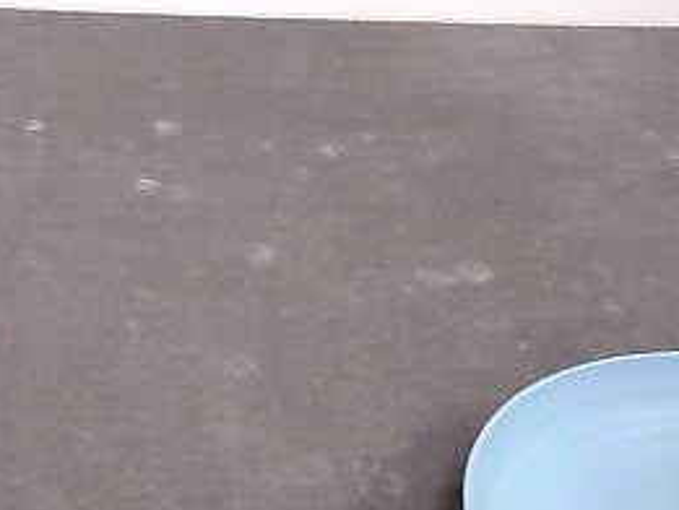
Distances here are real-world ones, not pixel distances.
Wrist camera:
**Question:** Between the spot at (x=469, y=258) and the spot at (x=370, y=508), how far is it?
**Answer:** A straight line from the spot at (x=370, y=508) to the spot at (x=469, y=258) would be 18.0 centimetres long.

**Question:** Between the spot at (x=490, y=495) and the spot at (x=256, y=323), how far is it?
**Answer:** A straight line from the spot at (x=256, y=323) to the spot at (x=490, y=495) would be 12.9 centimetres long.

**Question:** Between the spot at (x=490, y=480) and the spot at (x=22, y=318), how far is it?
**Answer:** A straight line from the spot at (x=22, y=318) to the spot at (x=490, y=480) would be 17.5 centimetres long.

